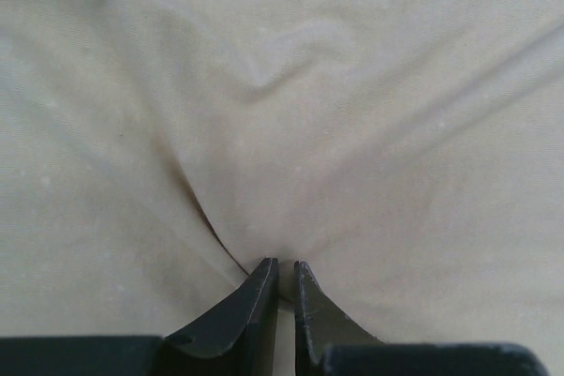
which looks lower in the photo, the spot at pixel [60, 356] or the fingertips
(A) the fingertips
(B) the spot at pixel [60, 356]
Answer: B
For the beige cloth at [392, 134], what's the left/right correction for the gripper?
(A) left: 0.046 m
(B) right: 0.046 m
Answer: B
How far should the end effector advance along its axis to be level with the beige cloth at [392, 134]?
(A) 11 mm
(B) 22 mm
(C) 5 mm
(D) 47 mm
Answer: D
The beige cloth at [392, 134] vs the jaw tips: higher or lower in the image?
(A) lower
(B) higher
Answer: B
